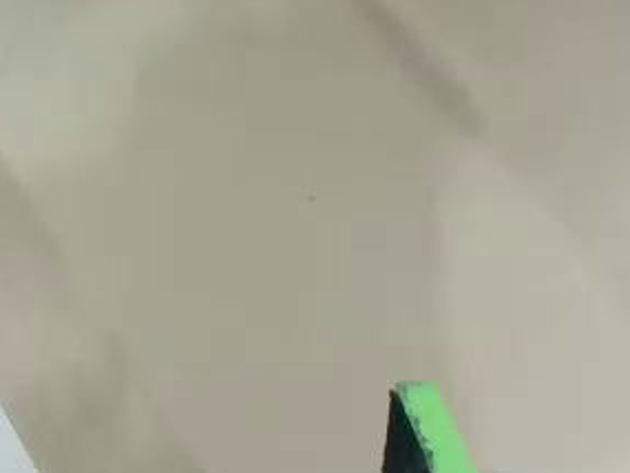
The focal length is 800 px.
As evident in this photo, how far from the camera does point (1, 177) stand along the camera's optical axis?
0.848ft

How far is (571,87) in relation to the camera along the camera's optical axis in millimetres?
272

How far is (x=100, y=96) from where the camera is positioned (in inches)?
10.34

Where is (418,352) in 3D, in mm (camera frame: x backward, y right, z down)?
(-261, 35, 38)

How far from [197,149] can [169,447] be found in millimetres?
100

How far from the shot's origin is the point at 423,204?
0.872 feet

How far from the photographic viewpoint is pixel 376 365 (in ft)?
0.85

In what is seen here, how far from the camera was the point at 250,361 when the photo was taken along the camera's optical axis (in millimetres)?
258

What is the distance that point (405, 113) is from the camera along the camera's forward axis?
268 millimetres

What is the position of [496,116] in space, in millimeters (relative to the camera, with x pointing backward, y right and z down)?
(-270, 63, -40)

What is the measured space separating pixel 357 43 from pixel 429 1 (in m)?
0.03

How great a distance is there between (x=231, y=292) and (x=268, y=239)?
0.02 meters

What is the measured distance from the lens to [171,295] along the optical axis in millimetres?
258

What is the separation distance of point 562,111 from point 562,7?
0.04 m

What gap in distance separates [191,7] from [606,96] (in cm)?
15.2

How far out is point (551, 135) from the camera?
27.1cm

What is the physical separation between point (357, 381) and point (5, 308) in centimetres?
12.0

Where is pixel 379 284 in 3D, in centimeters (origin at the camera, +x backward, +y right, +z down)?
(-26.3, 2.1, 1.6)
